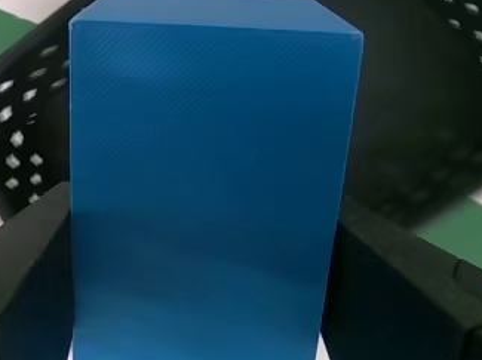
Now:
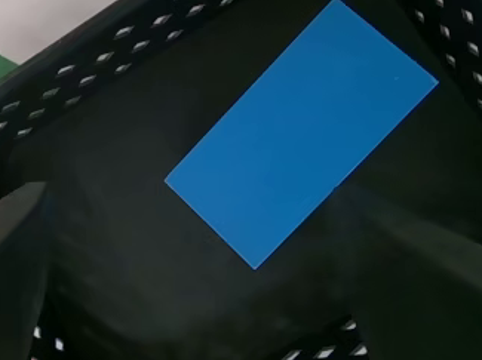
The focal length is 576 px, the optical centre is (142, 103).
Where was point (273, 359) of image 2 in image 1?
hidden
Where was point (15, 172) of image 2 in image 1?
[52, 121]
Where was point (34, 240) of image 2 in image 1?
on the gripper
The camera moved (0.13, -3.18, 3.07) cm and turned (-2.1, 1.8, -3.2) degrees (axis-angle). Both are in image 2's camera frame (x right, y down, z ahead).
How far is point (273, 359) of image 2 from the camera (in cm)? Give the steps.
Match in image 1: hidden, so can't triangulate
Estimated depth ≈ 20.4 cm
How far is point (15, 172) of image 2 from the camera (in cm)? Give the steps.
Match in image 1: (52, 121)
Lens distortion: small
With the camera's turn undone = (52, 121) rotated by (2.1, -1.8, 3.2) degrees = (33, 94)
Disparity in y = 94 - 172 = -78 px
Pixels from centre = 94 - 103 = -9 px
Depth = (focal length × move down - pixels from centre × move ahead) / disparity = (576 × (-3.18) - (-9) × 3.07) / (-78) = (-1831.68 - (-27.63)) / (-78) = -1804.05 / (-78) = 23.1 cm
